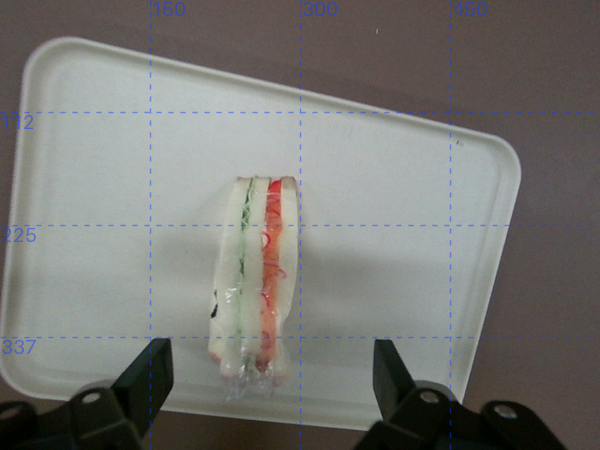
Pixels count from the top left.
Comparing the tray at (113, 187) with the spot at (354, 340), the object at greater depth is the spot at (354, 340).
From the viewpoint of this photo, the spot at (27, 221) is 265 millimetres away.
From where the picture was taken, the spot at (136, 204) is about 272 millimetres away.
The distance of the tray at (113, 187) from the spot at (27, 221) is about 67 millimetres.
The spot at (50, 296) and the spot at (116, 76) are 171 millimetres apart.
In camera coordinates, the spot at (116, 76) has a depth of 258 millimetres.
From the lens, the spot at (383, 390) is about 130 millimetres away.
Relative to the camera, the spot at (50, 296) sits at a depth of 273 millimetres.
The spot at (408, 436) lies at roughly 83 millimetres from the camera.
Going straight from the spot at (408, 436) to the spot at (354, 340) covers 231 millimetres.
